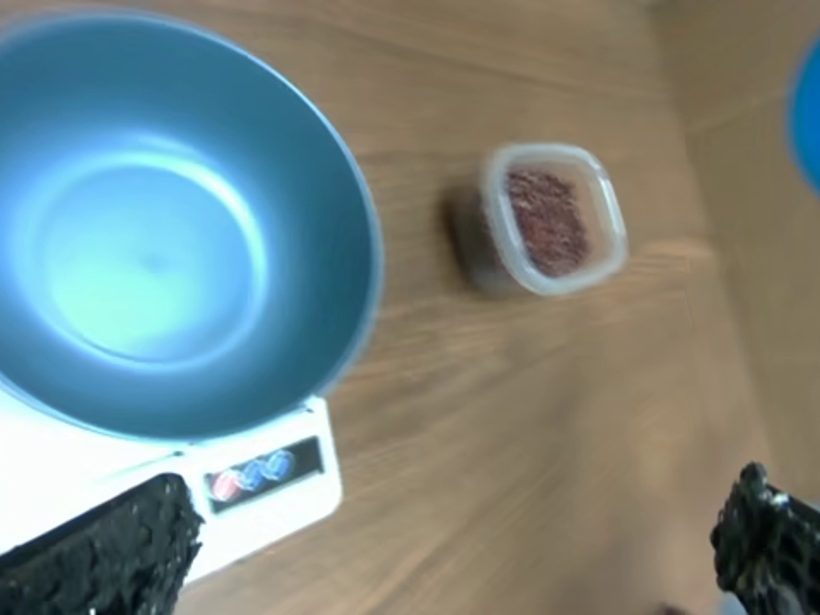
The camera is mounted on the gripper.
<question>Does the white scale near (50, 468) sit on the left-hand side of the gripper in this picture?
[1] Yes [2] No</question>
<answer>[1] Yes</answer>
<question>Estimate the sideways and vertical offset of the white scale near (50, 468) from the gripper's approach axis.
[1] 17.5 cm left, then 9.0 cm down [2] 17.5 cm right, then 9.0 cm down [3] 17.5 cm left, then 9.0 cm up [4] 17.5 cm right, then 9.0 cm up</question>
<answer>[1] 17.5 cm left, then 9.0 cm down</answer>
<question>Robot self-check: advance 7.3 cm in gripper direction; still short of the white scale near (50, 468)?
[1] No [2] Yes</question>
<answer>[2] Yes</answer>
